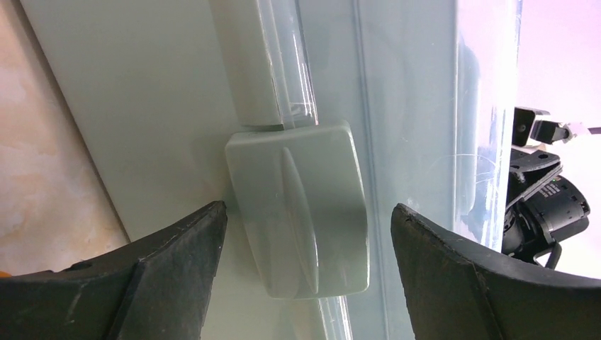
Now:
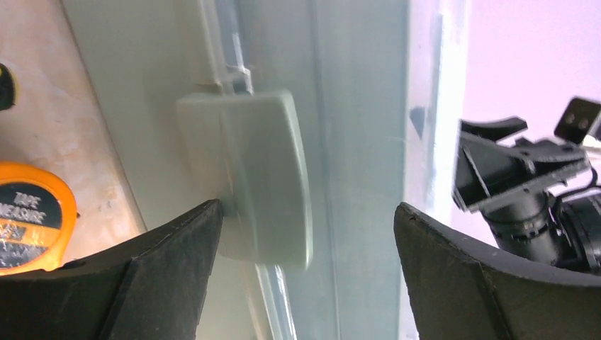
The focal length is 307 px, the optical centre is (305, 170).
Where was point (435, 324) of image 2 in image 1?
on the gripper
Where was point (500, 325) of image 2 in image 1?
on the gripper
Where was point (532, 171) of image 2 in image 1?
moved
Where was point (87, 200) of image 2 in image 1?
hidden
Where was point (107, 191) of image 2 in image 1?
hidden
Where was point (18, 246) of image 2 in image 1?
out of view
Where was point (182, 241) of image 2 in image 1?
on the gripper
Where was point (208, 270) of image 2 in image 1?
on the gripper
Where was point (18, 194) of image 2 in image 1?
out of view
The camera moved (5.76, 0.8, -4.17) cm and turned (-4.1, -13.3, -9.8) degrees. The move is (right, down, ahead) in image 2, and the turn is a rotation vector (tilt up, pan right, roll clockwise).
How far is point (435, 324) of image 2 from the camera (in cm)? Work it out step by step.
Match in image 1: it moves with the camera, so can't triangulate
Estimated depth ~ 10.0 cm
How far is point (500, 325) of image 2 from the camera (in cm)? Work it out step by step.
Match in image 1: it moves with the camera, so can't triangulate
Estimated depth ~ 6.7 cm
